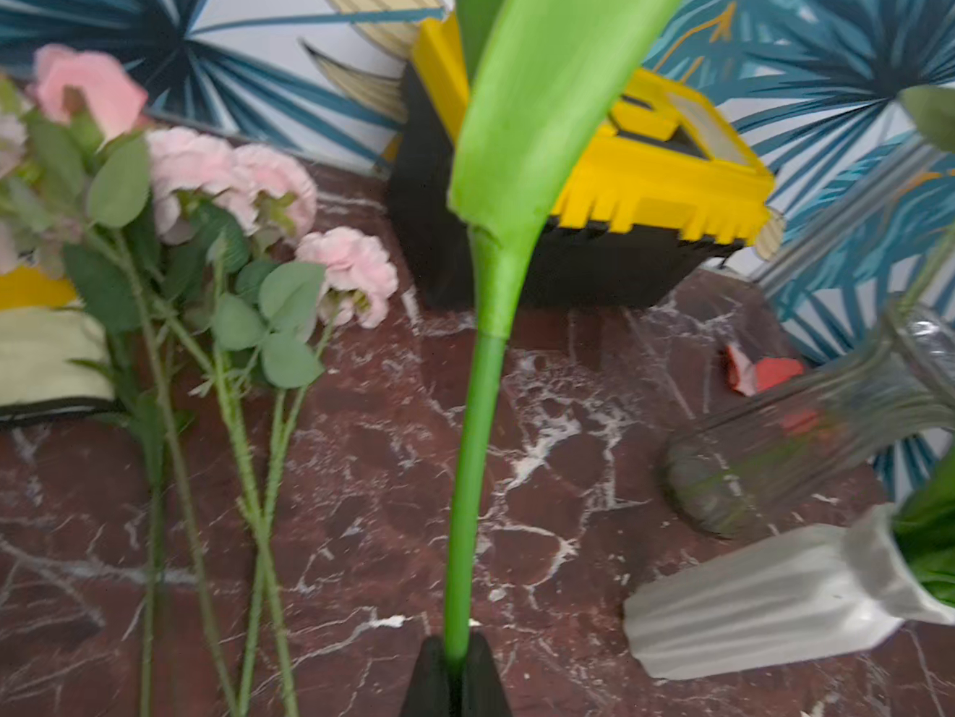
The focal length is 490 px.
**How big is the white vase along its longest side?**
0.177 m.

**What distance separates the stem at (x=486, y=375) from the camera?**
0.076 m.

